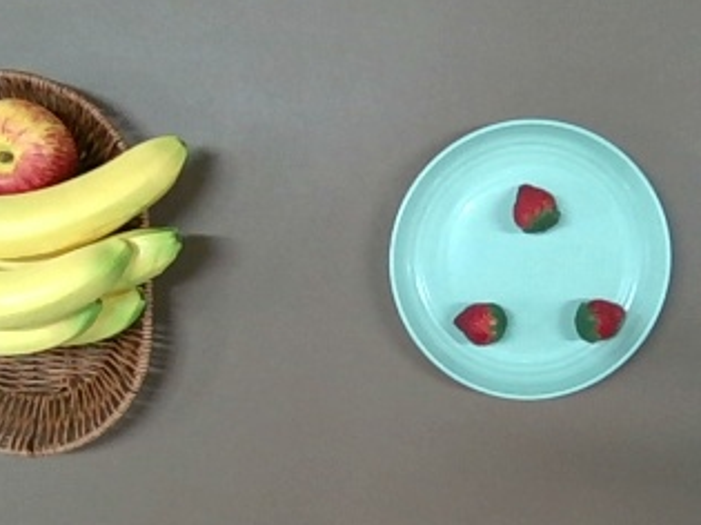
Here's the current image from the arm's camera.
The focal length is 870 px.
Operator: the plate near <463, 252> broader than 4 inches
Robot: yep
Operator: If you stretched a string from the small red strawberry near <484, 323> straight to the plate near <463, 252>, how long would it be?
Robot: 2.2 inches
